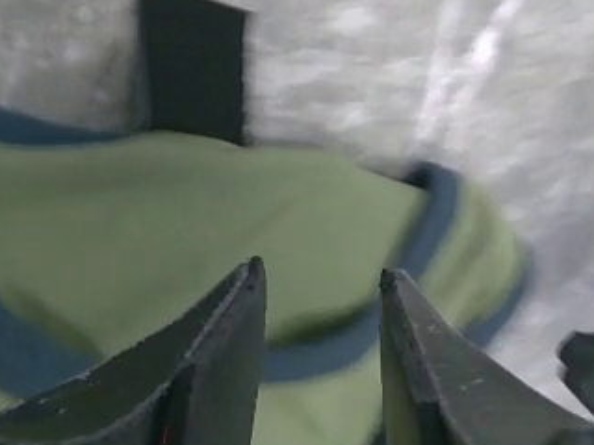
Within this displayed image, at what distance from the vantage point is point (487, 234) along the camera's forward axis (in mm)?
276

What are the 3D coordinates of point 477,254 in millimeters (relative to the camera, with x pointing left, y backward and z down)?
(-70, -276, 12)

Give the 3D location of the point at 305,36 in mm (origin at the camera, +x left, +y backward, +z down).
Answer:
(-3, -241, -62)

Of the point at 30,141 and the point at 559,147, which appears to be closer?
the point at 30,141

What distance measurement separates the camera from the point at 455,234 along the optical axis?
270mm

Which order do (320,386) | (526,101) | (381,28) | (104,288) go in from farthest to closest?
(526,101) > (320,386) > (381,28) > (104,288)

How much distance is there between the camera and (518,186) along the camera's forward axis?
343 millimetres

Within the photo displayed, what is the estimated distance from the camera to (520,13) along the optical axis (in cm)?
30.9

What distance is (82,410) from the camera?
0.077 meters

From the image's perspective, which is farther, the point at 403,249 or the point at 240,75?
the point at 403,249

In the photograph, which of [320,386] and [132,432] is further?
[320,386]

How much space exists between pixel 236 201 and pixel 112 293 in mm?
47

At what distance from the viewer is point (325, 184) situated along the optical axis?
0.249 m

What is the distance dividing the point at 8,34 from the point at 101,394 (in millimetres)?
131

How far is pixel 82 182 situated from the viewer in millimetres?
206

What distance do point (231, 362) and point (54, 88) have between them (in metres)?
0.121

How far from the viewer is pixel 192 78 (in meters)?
0.216

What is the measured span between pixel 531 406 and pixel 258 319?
0.060m

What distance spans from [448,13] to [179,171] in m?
0.132

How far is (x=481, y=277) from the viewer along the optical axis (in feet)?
0.918

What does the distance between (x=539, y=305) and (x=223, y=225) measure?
0.219m

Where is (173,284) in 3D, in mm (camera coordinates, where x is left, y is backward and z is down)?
(38, -233, 19)

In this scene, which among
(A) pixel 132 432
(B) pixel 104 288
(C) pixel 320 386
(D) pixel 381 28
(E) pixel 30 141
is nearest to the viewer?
(A) pixel 132 432
